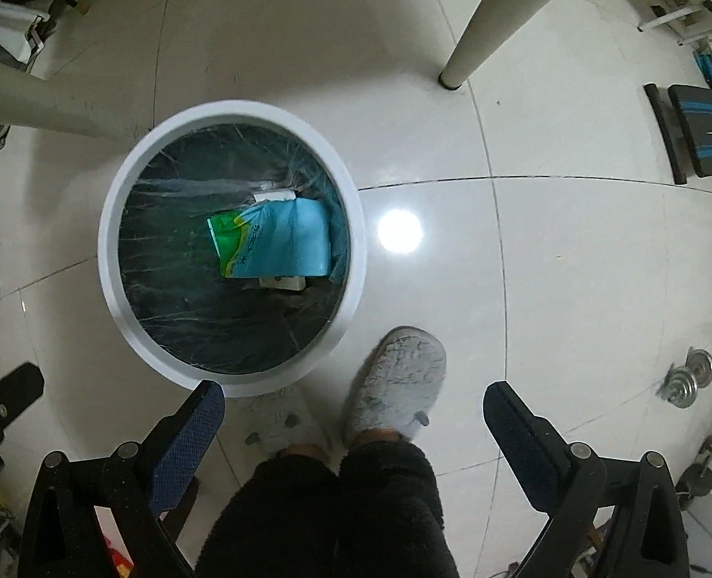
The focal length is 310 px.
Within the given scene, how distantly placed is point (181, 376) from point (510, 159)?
22.71 inches

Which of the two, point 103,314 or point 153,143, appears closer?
point 153,143

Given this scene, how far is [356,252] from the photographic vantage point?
22.2 centimetres

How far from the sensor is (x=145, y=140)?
0.207 meters

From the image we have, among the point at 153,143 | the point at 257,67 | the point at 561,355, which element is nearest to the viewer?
the point at 153,143

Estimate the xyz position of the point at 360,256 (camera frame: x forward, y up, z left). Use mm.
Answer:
(222, 23, -3)

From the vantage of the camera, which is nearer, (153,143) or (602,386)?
(153,143)

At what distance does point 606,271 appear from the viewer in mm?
491

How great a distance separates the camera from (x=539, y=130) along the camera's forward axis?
0.454 m

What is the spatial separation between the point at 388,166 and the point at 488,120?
0.689 feet

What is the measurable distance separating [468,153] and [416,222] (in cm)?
15.7

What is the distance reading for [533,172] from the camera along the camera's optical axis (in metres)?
0.469

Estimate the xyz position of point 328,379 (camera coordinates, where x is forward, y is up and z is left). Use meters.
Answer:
(0.488, -0.146, 0.045)

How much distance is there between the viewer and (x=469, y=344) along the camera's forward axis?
0.501 meters

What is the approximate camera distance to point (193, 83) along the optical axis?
39.2 centimetres

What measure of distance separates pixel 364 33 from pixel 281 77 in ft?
0.547

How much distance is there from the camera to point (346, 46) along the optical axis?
404 millimetres

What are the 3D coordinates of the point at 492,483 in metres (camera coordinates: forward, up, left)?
(0.539, -0.427, -0.302)

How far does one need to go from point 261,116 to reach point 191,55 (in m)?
0.398

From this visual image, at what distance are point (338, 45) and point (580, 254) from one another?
22.91 inches

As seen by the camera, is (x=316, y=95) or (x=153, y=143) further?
(x=316, y=95)

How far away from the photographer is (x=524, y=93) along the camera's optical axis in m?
0.441

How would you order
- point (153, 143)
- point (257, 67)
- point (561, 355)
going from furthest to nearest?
1. point (561, 355)
2. point (257, 67)
3. point (153, 143)
